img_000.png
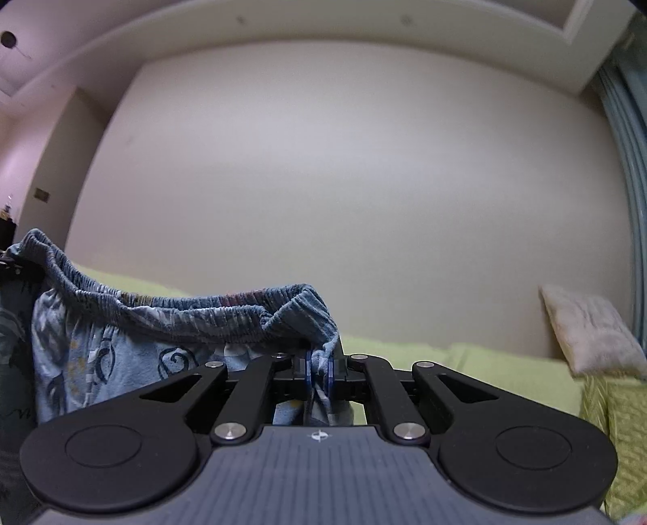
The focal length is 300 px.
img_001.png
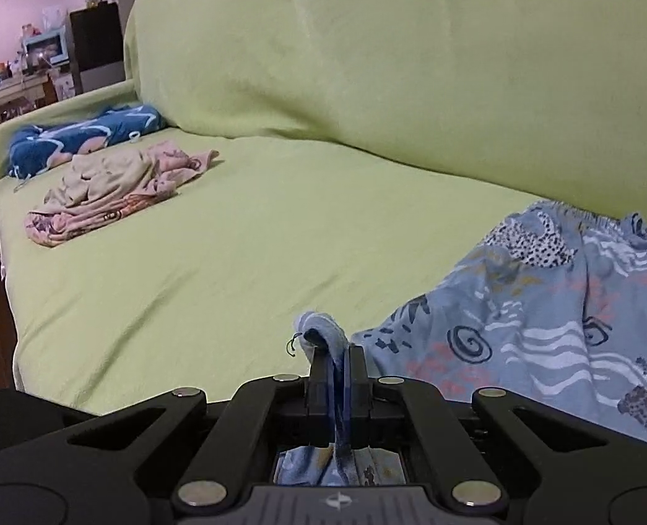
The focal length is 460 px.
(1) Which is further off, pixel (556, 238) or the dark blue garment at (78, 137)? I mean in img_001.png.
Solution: dark blue garment at (78, 137)
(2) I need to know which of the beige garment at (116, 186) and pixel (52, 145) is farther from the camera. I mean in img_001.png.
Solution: pixel (52, 145)
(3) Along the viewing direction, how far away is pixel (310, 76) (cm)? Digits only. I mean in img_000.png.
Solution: 121.3
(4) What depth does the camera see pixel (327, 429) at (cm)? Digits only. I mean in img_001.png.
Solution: 9.3
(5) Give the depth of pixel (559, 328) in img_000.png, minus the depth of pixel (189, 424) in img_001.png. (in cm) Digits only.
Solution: 71.2
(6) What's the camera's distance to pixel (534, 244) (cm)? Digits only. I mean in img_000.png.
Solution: 95.0
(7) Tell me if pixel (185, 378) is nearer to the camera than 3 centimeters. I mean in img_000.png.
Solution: no
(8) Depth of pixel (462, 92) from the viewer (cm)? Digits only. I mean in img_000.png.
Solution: 109.2
